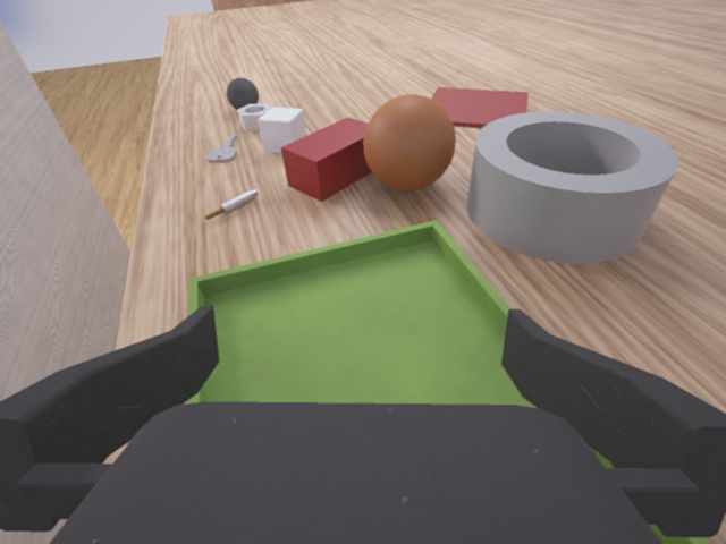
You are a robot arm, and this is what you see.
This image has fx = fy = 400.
**What's the distance from my viewpoint to the plug near (234, 203)?**
29.0 cm.

**What's the distance between the block near (327, 159) and the tile near (479, 104)?**
22.4 cm.

**What's the depth of the key near (224, 152) in this frame?**
36.4 cm.

**Hey, which is nearer the camera, the block near (327, 159) or the tile near (479, 104)?**
The block.

**Which is closer to where the photo was taken from, the ball near (410, 142) or the nut near (251, 119)?**
The ball.

